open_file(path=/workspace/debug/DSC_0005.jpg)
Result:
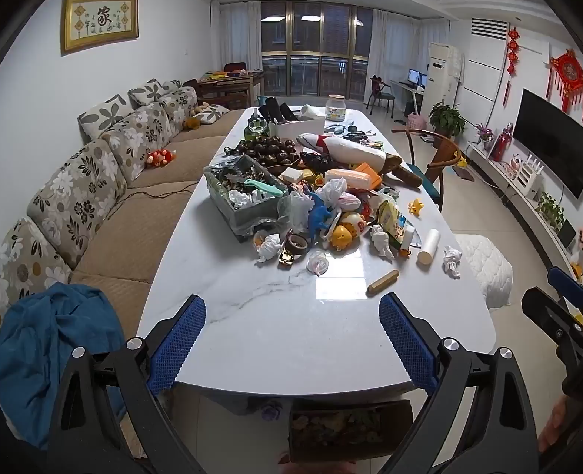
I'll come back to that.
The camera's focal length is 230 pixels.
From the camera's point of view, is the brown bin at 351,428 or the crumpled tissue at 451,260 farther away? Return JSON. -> {"estimate": "brown bin"}
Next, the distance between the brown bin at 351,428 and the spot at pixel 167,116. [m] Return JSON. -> {"estimate_m": 2.651}
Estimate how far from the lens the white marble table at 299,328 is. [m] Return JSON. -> {"estimate_m": 0.385}
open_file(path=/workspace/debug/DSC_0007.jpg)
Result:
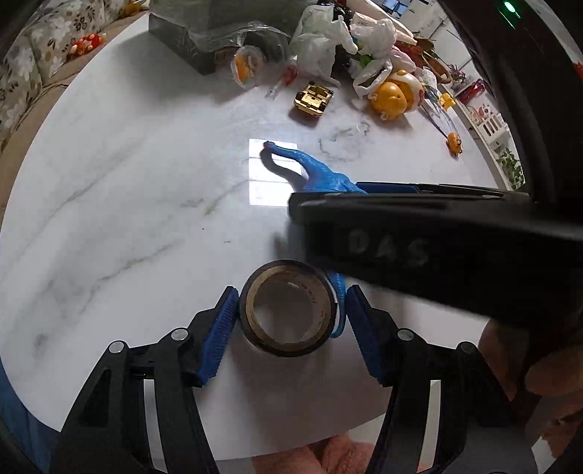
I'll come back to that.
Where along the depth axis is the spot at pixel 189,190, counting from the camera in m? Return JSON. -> {"estimate_m": 0.137}
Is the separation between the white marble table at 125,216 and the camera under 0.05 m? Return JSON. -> {"estimate": false}
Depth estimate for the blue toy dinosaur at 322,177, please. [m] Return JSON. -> {"estimate_m": 0.149}
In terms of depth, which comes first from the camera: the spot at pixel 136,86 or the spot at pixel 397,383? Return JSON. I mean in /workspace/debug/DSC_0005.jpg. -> {"estimate": "spot at pixel 397,383"}
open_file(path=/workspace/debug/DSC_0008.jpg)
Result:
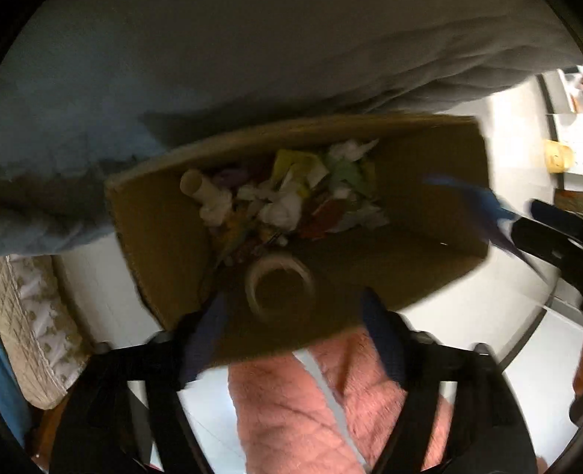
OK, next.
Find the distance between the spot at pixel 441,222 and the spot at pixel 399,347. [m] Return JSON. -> {"estimate_m": 0.313}
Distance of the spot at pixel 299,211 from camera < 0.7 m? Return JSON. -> {"estimate": true}
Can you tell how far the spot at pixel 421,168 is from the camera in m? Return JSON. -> {"estimate_m": 0.309}
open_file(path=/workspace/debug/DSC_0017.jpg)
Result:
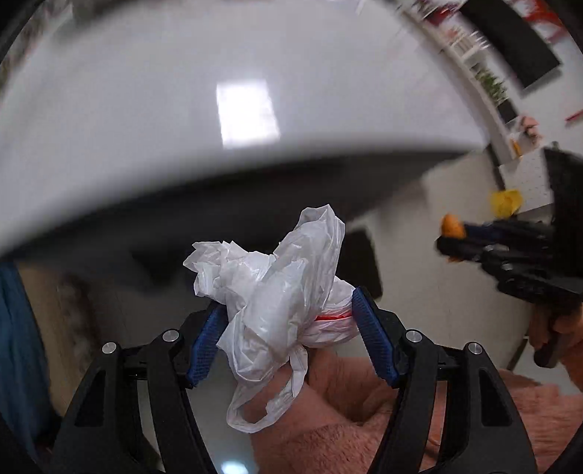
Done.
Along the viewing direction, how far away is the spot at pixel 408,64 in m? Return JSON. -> {"estimate_m": 0.221}
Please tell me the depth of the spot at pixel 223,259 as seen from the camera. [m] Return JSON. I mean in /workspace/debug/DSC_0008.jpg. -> {"estimate_m": 0.412}
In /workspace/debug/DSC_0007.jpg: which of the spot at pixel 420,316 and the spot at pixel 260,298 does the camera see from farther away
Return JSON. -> {"estimate": "spot at pixel 420,316"}
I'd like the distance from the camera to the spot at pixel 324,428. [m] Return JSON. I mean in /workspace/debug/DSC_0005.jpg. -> {"estimate_m": 0.663}
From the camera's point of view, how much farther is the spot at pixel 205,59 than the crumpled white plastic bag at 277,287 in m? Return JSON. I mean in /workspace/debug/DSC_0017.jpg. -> {"estimate_m": 0.049}
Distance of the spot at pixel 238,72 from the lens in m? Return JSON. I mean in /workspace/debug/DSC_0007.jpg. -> {"estimate_m": 0.167}
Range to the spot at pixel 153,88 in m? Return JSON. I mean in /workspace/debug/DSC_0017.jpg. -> {"estimate_m": 0.118}
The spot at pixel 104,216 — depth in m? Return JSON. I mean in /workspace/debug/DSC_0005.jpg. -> {"estimate_m": 1.103}
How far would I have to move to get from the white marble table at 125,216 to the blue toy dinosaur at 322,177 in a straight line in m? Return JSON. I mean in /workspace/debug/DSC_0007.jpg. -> {"estimate_m": 0.133}
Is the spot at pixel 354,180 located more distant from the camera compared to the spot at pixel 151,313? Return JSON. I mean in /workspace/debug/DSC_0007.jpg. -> {"estimate": true}
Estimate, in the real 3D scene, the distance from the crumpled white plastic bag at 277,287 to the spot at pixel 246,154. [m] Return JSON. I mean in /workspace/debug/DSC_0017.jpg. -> {"estimate_m": 0.086}
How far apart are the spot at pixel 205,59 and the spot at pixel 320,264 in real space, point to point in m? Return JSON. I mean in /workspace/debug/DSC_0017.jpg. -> {"estimate_m": 0.179}
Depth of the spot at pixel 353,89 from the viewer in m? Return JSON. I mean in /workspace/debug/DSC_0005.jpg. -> {"estimate_m": 4.242}
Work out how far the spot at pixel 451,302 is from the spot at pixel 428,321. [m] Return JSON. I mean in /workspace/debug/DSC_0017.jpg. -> {"estimate_m": 0.238}
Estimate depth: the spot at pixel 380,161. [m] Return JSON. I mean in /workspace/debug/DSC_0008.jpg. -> {"estimate_m": 0.401}
